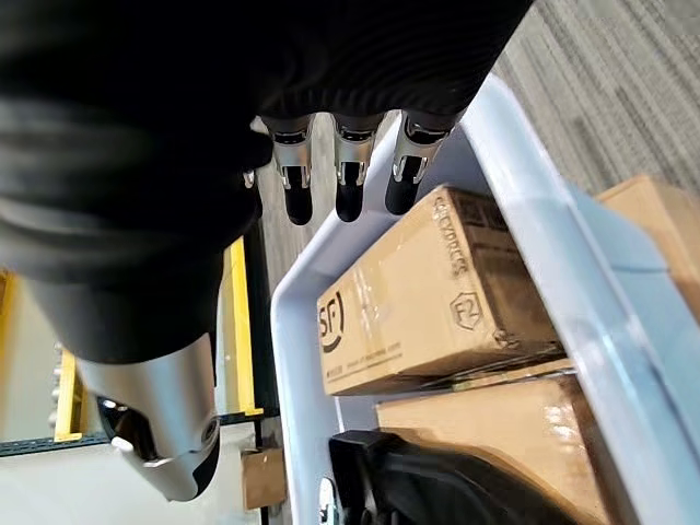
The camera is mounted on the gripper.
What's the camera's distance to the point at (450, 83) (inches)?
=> I'd estimate 3.0 inches.
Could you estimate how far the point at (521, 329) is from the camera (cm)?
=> I'd estimate 23.0 centimeters.
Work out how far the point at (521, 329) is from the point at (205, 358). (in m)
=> It's about 0.217 meters.
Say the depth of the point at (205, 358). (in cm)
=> 7.6 centimeters from the camera.
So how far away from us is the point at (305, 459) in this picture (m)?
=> Looks like 0.433 meters.
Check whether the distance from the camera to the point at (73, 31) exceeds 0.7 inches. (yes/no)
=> Yes
